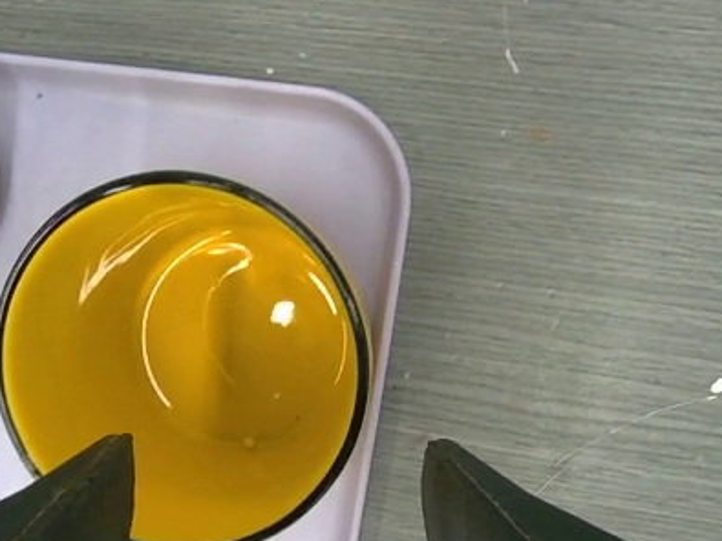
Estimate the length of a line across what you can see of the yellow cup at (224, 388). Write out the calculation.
Actual size ~ 8.7 cm
Edge pixels: (28, 249), (339, 470)
Apparent size = sqrt((339 - 28)**2 + (470 - 249)**2) = 382 px
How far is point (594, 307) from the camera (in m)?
0.232
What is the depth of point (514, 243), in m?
0.233
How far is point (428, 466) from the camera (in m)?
0.146
